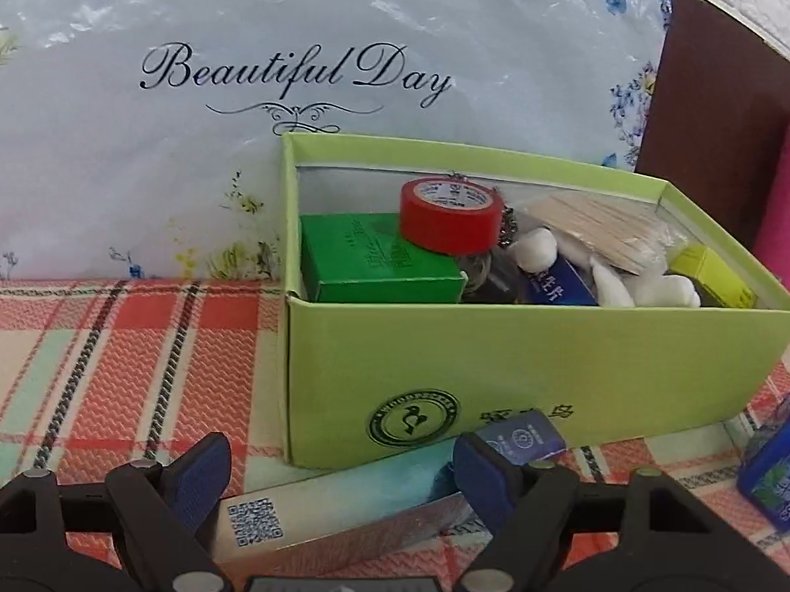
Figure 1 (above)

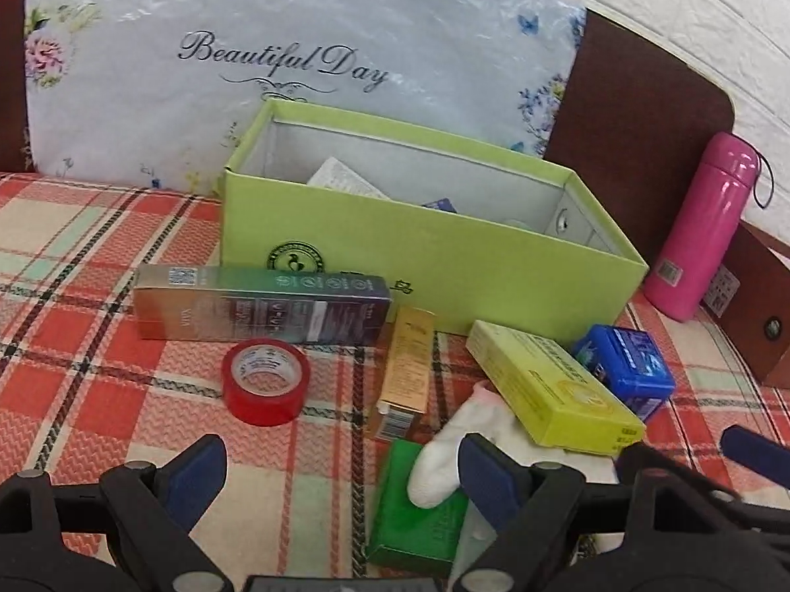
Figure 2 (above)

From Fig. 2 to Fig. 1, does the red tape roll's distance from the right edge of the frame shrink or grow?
Shrink
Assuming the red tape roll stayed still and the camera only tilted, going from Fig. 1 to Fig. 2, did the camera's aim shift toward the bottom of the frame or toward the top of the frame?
Toward the top of the frame
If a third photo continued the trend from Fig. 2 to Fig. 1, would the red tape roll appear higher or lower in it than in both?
Higher
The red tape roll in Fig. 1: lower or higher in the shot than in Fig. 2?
Higher
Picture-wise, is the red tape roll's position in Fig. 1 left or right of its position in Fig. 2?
Right
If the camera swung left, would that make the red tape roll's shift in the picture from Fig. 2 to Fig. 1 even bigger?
Yes
